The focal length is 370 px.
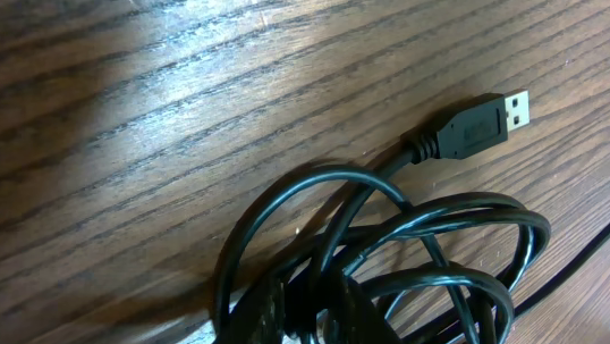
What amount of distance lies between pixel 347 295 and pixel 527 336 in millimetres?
207

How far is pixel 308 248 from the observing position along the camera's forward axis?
0.337ft

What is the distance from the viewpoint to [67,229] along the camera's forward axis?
0.072 meters

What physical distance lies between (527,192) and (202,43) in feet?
0.520

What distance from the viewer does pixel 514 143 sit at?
5.81 inches

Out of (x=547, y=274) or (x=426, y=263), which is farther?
(x=547, y=274)

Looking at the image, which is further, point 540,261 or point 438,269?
point 540,261

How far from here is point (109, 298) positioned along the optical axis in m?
0.081

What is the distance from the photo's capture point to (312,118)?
0.093 meters

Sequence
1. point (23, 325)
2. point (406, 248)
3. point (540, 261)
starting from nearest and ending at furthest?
point (23, 325) < point (406, 248) < point (540, 261)

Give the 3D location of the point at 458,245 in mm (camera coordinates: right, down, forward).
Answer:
(63, 30, 150)

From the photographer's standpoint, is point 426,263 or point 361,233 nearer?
point 361,233

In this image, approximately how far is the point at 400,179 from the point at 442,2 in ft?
0.177

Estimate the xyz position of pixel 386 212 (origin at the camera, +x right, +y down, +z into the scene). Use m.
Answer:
(0.026, 0.013, 0.119)

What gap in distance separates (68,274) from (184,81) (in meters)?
0.045

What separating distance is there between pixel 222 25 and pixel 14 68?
0.037 metres

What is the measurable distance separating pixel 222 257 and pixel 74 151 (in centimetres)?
4.1

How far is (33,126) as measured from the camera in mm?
64

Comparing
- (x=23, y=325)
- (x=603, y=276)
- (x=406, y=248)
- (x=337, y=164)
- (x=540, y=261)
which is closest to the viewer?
(x=23, y=325)

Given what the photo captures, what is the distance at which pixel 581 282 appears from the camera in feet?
0.817

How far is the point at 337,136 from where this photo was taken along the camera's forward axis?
0.099m

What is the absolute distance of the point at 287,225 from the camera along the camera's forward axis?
100 millimetres

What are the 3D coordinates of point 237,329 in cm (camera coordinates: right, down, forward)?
(-1.2, 2.8, 6.6)
